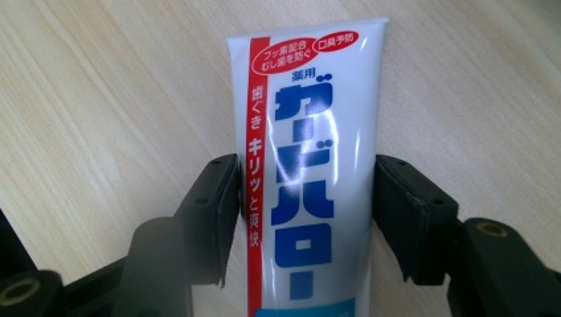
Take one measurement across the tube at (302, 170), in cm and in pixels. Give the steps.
Physical size: about 3.8 cm
Opposite edges: (243, 175), (372, 166)
Size in the image = sqrt((372 - 243)^2 + (175 - 166)^2) = 129 px
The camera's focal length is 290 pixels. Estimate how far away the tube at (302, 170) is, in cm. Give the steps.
Depth = focal length * physical size / size in the image = 290 * 3.8 / 129 = 8.5 cm
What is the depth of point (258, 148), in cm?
9.8
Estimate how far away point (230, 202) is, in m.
0.083
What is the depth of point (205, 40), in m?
0.125
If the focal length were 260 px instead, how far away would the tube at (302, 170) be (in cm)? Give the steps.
Depth = focal length * physical size / size in the image = 260 * 3.8 / 129 = 7.7 cm
